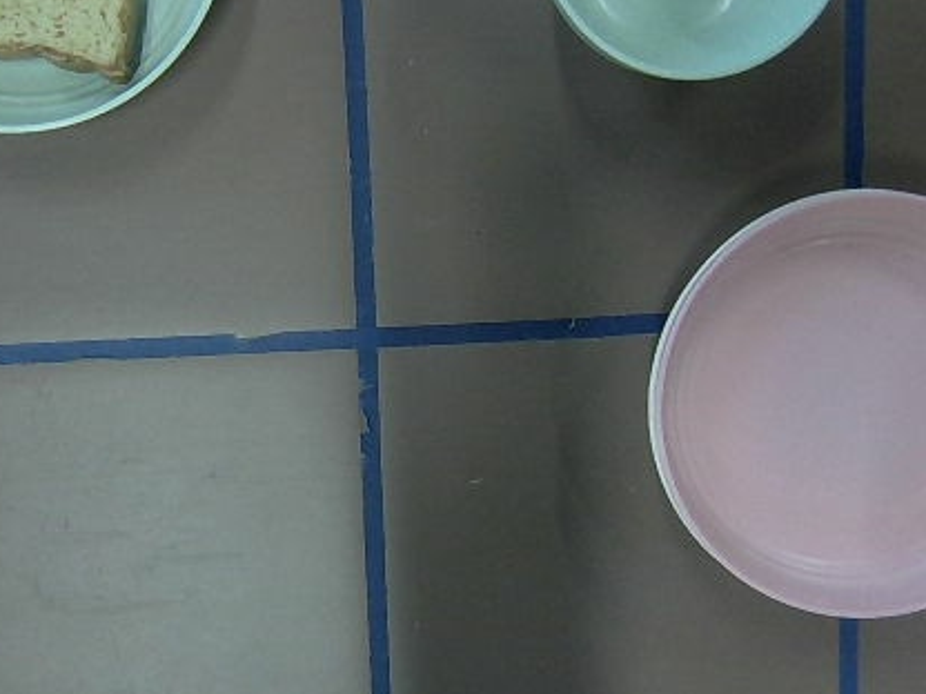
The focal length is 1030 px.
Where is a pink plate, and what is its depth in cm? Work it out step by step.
Location: (860, 381)
Endpoints: (860, 190), (860, 615)
Apparent size = 615 - 190 = 425 px
Real size ≈ 20.2 cm
Distance from the camera = focal length × real size / apparent size = 1030 × 20.2 / 425 = 49.0 cm
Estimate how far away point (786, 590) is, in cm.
49.4
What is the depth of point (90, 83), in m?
0.480
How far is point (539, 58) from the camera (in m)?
0.495
